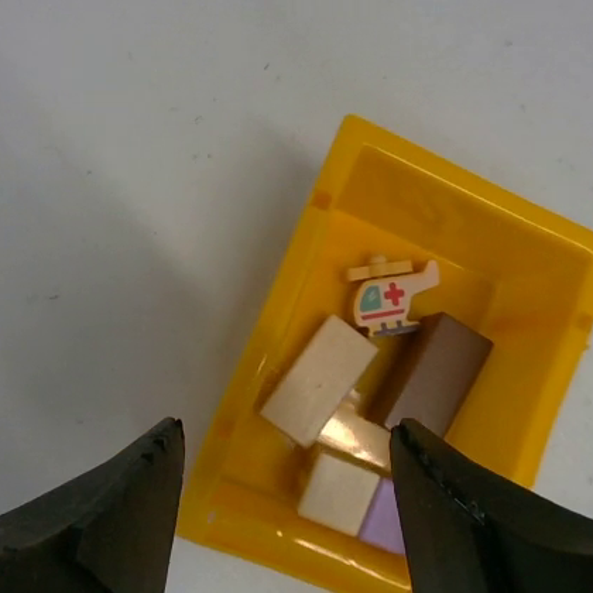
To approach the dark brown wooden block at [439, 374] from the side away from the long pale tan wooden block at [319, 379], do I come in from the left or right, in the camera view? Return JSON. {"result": "right"}
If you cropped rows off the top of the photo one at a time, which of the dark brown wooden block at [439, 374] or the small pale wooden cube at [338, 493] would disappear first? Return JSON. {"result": "the dark brown wooden block"}
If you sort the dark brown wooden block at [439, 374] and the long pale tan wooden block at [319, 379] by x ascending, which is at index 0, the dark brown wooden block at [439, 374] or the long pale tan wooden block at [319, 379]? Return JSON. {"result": "the long pale tan wooden block"}
